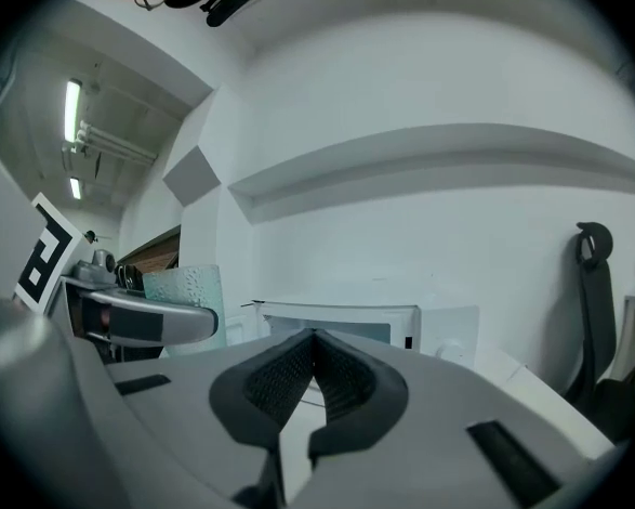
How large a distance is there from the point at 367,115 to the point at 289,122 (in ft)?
1.004

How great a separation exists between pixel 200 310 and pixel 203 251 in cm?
67.2

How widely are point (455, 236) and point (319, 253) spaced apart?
0.480 meters

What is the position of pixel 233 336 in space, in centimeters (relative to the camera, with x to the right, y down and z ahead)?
(-17.4, 17.0, 29.9)

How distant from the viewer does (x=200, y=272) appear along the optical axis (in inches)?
4.59

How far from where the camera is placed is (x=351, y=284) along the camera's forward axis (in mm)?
563

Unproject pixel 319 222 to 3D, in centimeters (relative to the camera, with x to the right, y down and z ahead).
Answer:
(0.8, -12.5, 62.8)

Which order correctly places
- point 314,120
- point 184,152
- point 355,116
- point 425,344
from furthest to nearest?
point 184,152 → point 314,120 → point 355,116 → point 425,344

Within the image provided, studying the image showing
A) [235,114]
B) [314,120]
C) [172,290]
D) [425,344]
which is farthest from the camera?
[235,114]

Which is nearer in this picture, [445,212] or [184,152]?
[445,212]

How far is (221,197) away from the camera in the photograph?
0.621 metres

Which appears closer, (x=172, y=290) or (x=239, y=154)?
(x=172, y=290)

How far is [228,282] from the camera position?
0.633 meters

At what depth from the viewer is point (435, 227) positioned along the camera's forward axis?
0.460 meters

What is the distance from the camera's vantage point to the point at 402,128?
370 mm

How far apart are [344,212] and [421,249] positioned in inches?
11.73

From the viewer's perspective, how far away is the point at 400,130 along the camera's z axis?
0.378m

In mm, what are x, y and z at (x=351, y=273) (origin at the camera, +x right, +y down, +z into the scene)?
(118, 67, 566)

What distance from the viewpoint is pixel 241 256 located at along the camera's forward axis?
2.324ft

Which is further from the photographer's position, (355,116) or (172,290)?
(355,116)

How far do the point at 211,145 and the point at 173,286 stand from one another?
76.8 cm

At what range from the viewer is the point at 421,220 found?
48.0 cm
